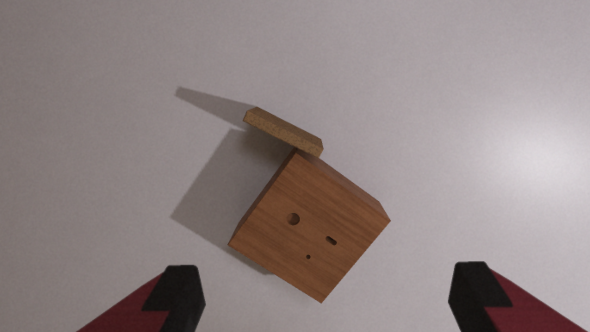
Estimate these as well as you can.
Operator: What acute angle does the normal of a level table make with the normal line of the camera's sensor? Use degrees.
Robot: Approx. 14 degrees
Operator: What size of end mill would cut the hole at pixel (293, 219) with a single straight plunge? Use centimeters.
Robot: Approx. 1 cm
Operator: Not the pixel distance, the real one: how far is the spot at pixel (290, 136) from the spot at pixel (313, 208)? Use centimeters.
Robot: Approx. 6 cm
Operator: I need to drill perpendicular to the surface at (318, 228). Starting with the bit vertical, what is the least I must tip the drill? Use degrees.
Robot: Approx. 0 degrees
